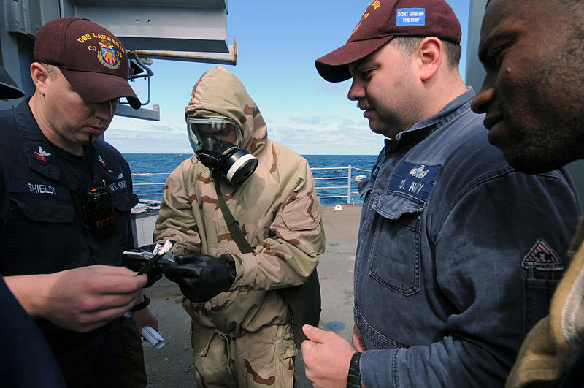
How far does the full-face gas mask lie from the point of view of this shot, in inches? ~35.5 in
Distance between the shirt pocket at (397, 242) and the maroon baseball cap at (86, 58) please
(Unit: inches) ~29.8 in
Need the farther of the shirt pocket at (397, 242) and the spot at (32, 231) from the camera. The spot at (32, 231)
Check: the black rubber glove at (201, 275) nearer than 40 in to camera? Yes
